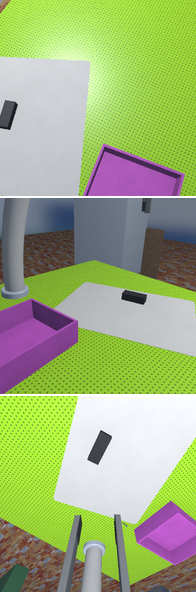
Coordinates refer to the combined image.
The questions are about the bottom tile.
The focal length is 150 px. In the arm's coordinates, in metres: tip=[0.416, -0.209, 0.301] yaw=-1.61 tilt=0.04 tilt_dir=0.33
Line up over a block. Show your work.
Block: at (99, 447)
Where the gripper would land: (102, 448)
Offset right in the picture ≈ -0.008 m
Offset up in the picture ≈ 0.004 m
Picture right, in the arm's axes = (cos(yaw), sin(yaw)) = (cos(-1.61), sin(-1.61)) = (-0.039, -0.999)
Picture up, in the arm's axes = (-sin(yaw), cos(yaw)) = (0.999, -0.039)
Move = offset right × picture right + offset up × picture up = -0.008 × (-0.039, -0.999) + 0.004 × (0.999, -0.039) = (0.004, 0.008) m
Target = tip + move = (0.416, -0.209) + (0.004, 0.008) = (0.420, -0.201) m
Length of the move = √(0.004² + 0.008²) = 0.009 m
Lined up already (within 0.02 m)? 0.009 < 0.02, so yes
